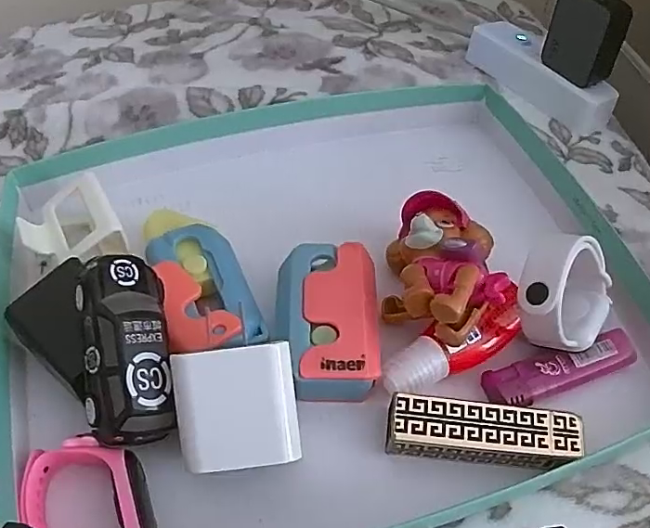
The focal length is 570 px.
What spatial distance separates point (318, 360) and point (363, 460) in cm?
4.3

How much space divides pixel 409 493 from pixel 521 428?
5.0cm

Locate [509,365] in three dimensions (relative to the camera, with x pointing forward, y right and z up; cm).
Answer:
(24.0, 8.1, -4.2)

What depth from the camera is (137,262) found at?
21.4 centimetres

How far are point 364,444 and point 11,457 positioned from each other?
0.456 feet

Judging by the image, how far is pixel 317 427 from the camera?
0.717 feet

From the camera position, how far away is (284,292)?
241 mm

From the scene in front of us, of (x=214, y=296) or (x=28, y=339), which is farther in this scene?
(x=214, y=296)

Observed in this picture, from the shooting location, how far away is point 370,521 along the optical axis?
19.5 centimetres

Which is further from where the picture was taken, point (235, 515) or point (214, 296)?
point (214, 296)

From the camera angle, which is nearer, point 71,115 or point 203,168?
point 203,168

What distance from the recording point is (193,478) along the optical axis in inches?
7.96

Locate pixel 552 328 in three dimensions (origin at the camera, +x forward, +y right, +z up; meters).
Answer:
(0.216, 0.091, -0.023)

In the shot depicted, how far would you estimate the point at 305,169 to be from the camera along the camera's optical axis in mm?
319

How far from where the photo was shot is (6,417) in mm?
196

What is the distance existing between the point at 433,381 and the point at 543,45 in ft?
1.025

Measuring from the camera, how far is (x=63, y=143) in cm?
34.3

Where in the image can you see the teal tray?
(362, 524)
